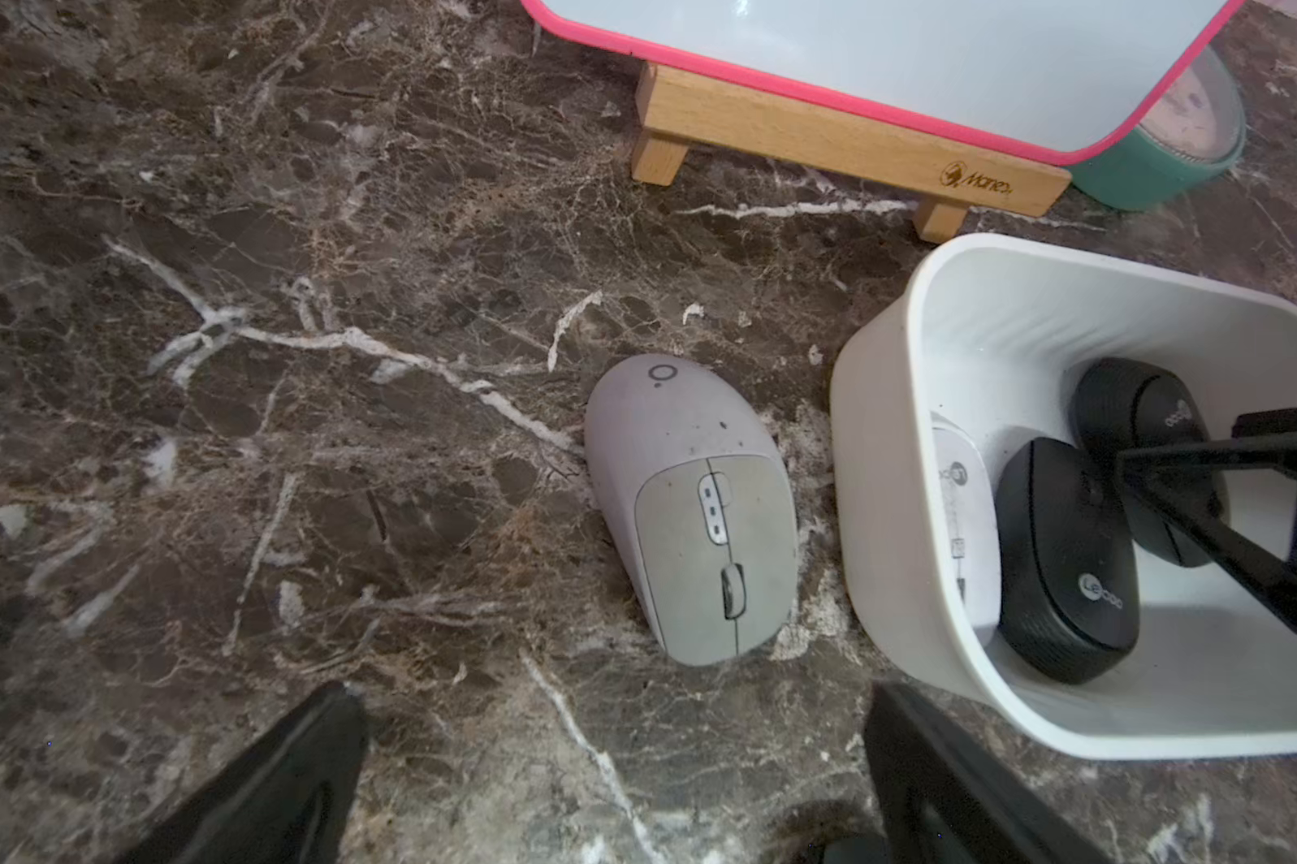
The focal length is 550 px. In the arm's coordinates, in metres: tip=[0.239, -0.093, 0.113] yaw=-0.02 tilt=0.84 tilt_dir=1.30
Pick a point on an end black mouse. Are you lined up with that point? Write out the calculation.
End black mouse: pixel (1143, 429)
Spot straight below the gripper: (537, 658)
Error right in the image ~ 0.265 m
Error up in the image ~ 0.085 m
Image right, in the arm's axes = (cos(yaw), sin(yaw)) = (cos(-0.02), sin(-0.02)) = (1.000, -0.020)
Image up, in the arm's axes = (-sin(yaw), cos(yaw)) = (0.020, 1.000)
Move = error right * image right + error up * image up = 0.265 * (1.000, -0.020) + 0.085 * (0.020, 1.000) = (0.267, 0.080) m
New position = tip + move = (0.239, -0.093) + (0.267, 0.080) = (0.506, -0.013) m
Length of the move = sqrt(0.267**2 + 0.080**2) = 0.279 m
Lined up (within 0.02 m)? 0.279 >= 0.02, so no
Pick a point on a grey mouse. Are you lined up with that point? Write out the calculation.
Grey mouse: pixel (692, 506)
Spot straight below the gripper: (537, 658)
Error right in the image ~ 0.043 m
Error up in the image ~ 0.045 m
Image right, in the arm's axes = (cos(yaw), sin(yaw)) = (cos(-0.02), sin(-0.02)) = (1.000, -0.020)
Image up, in the arm's axes = (-sin(yaw), cos(yaw)) = (0.020, 1.000)
Move = error right * image right + error up * image up = 0.043 * (1.000, -0.020) + 0.045 * (0.020, 1.000) = (0.044, 0.044) m
New position = tip + move = (0.239, -0.093) + (0.044, 0.044) = (0.283, -0.049) m
Length of the move = sqrt(0.044**2 + 0.044**2) = 0.062 m
Lined up (within 0.02 m)? 0.062 >= 0.02, so no
